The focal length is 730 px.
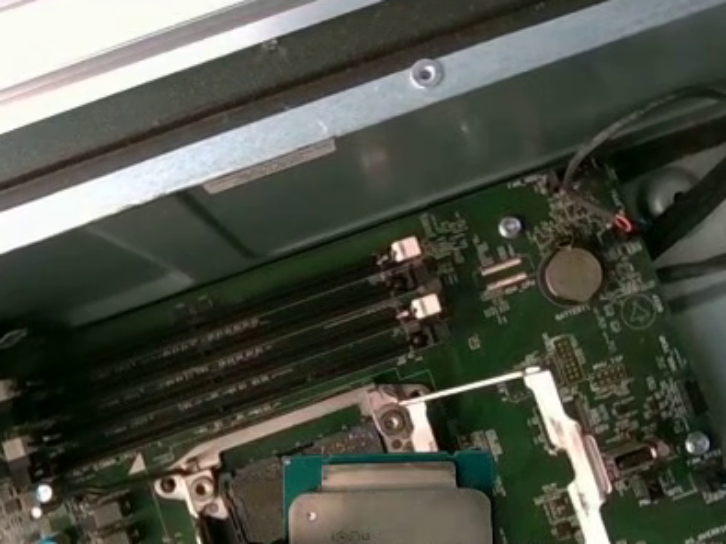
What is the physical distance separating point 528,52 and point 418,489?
87mm

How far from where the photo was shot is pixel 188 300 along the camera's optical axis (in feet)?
0.86

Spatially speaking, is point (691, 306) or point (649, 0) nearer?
point (649, 0)

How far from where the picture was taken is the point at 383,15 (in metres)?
0.12

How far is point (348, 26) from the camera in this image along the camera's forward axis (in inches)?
4.65

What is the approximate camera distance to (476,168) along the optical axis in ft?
0.78

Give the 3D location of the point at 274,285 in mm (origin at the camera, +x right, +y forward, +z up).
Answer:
(-32, 264, -5)

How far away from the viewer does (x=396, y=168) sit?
19.7 centimetres

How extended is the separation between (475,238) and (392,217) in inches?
1.22

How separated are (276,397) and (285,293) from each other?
3.8 cm

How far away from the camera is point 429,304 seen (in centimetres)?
24.7

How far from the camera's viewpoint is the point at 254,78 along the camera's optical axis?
0.12 meters

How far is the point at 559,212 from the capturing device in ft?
0.87

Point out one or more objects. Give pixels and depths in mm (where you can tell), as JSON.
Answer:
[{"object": "coin battery", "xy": [567, 272], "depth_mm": 259}, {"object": "cpu cover", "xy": [572, 464]}]

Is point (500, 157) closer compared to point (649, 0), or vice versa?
point (649, 0)

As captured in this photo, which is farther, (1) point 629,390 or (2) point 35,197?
(1) point 629,390

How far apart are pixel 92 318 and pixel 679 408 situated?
213mm

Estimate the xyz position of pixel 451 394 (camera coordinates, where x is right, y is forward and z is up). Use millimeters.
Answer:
(31, 259, -44)
